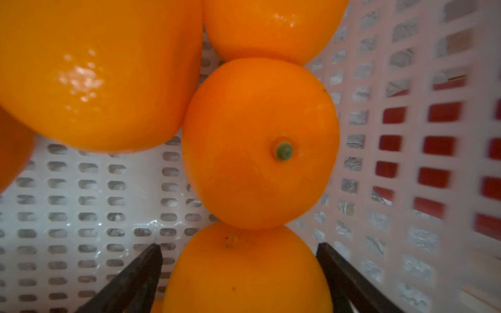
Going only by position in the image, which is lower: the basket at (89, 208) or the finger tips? In the image, the finger tips appear lower than the basket at (89, 208).
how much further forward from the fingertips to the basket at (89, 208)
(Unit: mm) 19 millimeters in the pointing direction.
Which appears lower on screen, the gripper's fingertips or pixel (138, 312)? In the 2D image, pixel (138, 312) appears lower than the gripper's fingertips.
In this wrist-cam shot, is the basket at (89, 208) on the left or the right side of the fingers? Pretty sure it's left.
